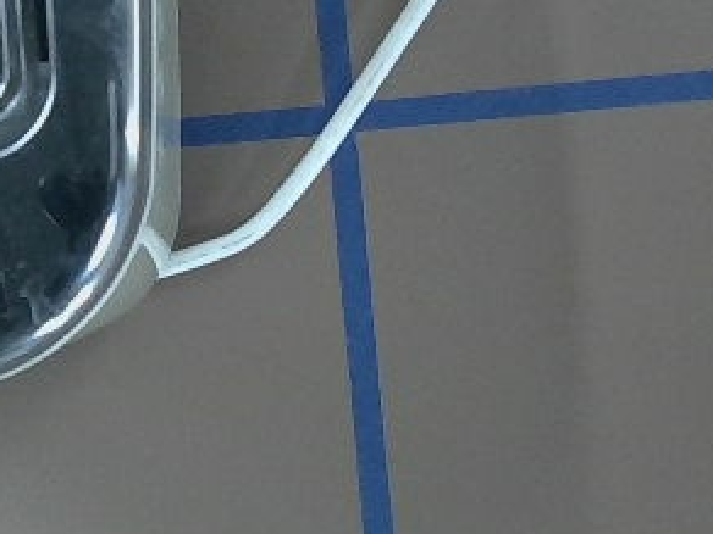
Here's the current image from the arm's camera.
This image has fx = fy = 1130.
[request] Who's farther from the camera here, the point at 45,23 or the point at 357,405?
[reply] the point at 357,405
[request] the camera and the point at 518,215 more than 40 inches apart? Return a boolean.
[reply] false
[request] How far from the camera would you say the point at 235,169 is?
[reply] 15.0 inches
[request] Depth estimate for the point at 213,381, please.
[reply] 15.0 inches
[request] If you stretched a string from the point at 357,405 straight to the point at 592,237, how long would it be?
[reply] 3.8 inches
[request] what depth is the point at 501,393 at
[reply] 15.4 inches
[request] depth of the point at 592,237
[reply] 15.5 inches
